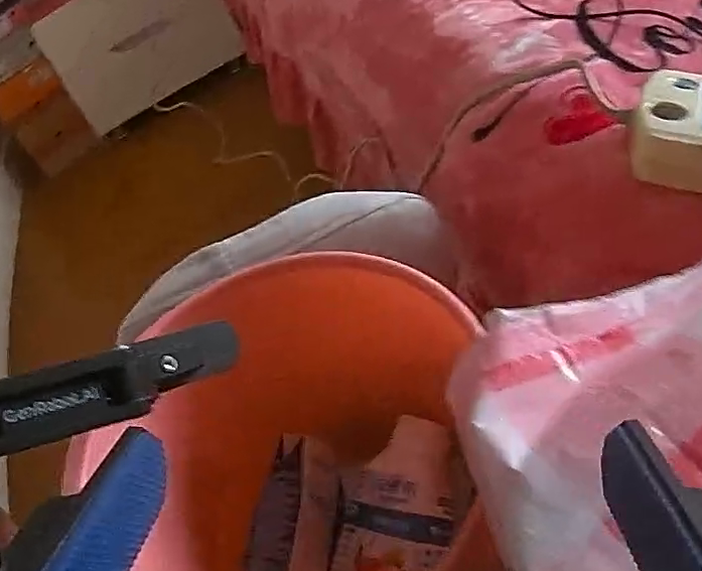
**Question:** Camera-to-surface at (288,143) range?
A: 14.9 cm
B: 30.7 cm
C: 129.7 cm
D: 63.1 cm
**Answer:** C: 129.7 cm

**Question:** Compute the depth of the surface at (427,435) in camera coordinates.
A: 63.6 cm
B: 38.6 cm
C: 23.5 cm
**Answer:** B: 38.6 cm

**Question:** Depth to the surface at (114,125), please.
A: 164.9 cm
B: 799.9 cm
C: 279.1 cm
D: 472.5 cm
**Answer:** A: 164.9 cm

**Question:** What's the camera depth reading for the surface at (392,302)?
A: 21.4 cm
B: 32.1 cm
C: 48.1 cm
D: 14.3 cm
**Answer:** B: 32.1 cm

**Question:** How far from the surface at (488,211) is the surface at (427,435)?
A: 16.2 cm
B: 7.9 cm
C: 3.9 cm
D: 1.9 cm
**Answer:** A: 16.2 cm

